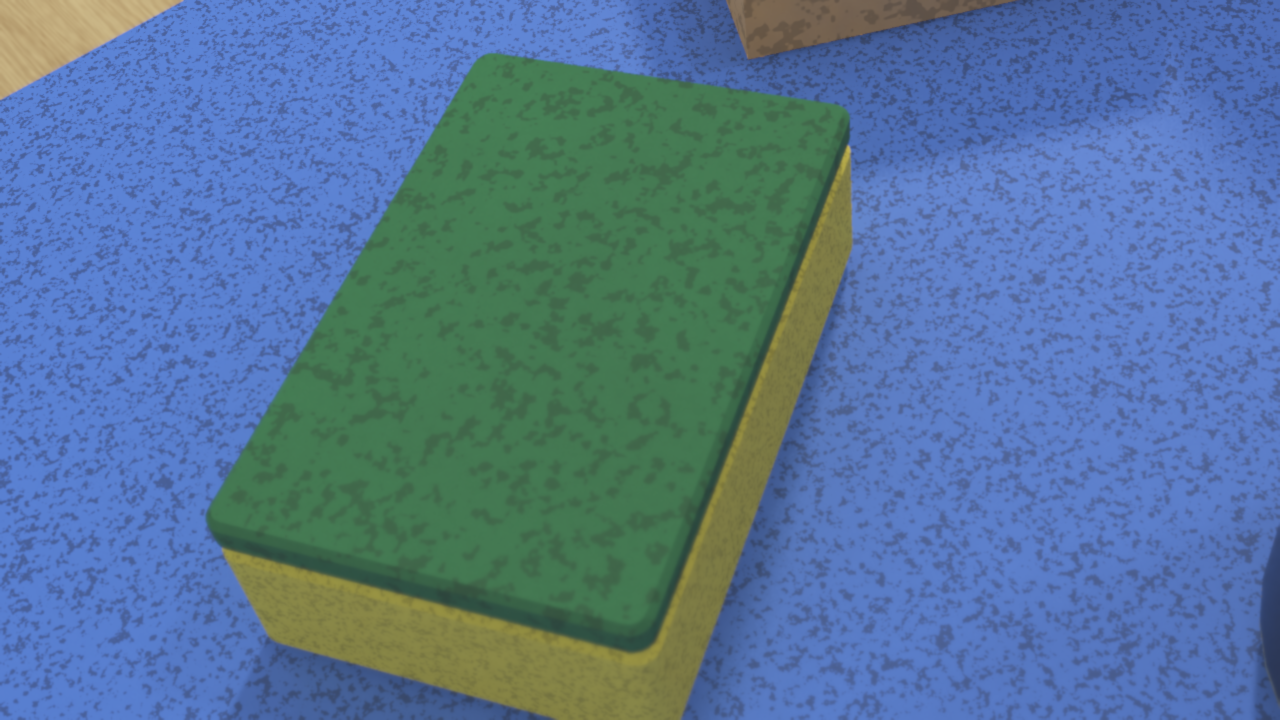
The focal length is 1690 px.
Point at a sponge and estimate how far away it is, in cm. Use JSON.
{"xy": [550, 391], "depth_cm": 22.2}
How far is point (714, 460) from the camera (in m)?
0.212
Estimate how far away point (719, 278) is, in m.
0.231
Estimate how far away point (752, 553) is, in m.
0.239
